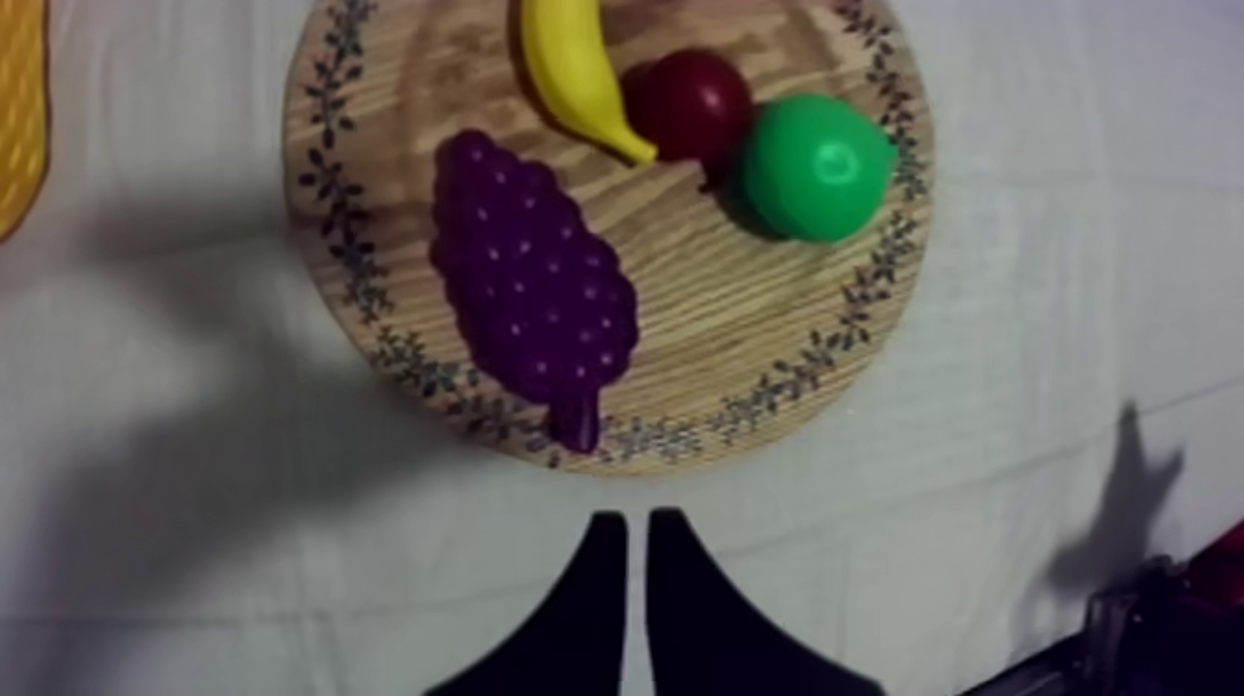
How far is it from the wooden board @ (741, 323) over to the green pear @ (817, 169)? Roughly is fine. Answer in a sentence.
The vector from the wooden board to the green pear has a length of 87 millimetres.
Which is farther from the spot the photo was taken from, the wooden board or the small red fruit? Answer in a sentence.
Comparing how far the wooden board and the small red fruit are from the camera, the farther is the wooden board.
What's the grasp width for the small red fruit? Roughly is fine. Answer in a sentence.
The small red fruit is roughly 56 millimetres across.
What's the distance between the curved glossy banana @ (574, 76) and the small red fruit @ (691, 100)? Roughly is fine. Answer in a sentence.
The estimated distance from the small red fruit to the curved glossy banana is 52 millimetres.
